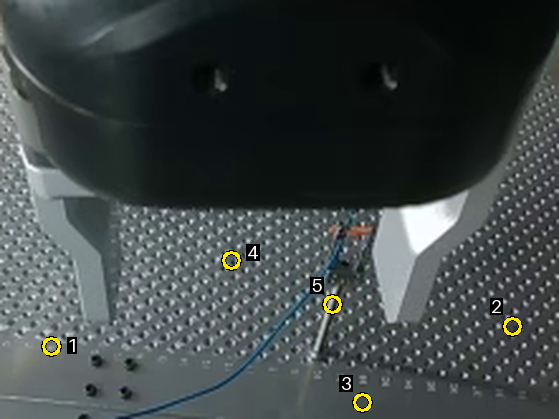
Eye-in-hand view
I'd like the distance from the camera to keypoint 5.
648 mm
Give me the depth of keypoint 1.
661 mm
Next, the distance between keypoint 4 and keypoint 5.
151 mm
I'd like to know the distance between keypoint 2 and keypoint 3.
179 mm
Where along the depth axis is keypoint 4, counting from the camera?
764 mm
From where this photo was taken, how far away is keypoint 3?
667 mm
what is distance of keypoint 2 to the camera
753 mm
